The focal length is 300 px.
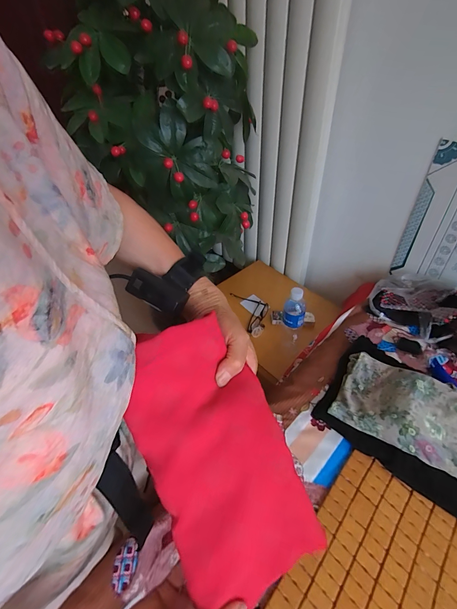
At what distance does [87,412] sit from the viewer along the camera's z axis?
23.6 centimetres

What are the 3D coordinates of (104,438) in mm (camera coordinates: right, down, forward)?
(-93, 99, 256)

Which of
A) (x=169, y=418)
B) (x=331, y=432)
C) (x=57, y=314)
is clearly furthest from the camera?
(x=331, y=432)

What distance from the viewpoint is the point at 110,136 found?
2.657 ft

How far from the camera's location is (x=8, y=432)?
0.659ft

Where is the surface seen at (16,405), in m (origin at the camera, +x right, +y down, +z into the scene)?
(-0.123, 0.057, 0.200)

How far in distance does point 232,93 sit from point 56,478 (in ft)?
2.981

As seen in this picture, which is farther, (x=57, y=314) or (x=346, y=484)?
(x=346, y=484)

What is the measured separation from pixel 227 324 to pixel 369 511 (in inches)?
16.89

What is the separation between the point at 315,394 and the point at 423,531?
26.3 cm

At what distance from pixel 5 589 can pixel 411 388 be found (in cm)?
61.4

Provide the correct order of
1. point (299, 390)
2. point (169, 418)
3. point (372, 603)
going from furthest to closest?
point (299, 390) → point (372, 603) → point (169, 418)

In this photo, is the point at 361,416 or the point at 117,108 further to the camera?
the point at 117,108

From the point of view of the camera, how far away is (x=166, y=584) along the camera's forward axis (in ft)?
1.168

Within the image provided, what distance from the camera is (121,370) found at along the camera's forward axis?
0.851 ft

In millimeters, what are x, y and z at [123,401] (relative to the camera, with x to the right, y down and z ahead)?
(-84, 76, 267)

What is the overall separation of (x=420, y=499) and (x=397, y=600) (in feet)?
0.462

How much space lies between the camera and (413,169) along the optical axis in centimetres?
71.7

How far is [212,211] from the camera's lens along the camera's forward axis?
2.940 feet

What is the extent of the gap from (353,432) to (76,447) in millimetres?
514

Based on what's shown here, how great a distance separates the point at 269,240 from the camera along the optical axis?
1.155 metres

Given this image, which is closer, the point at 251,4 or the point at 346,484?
the point at 346,484

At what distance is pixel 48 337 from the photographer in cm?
20.0
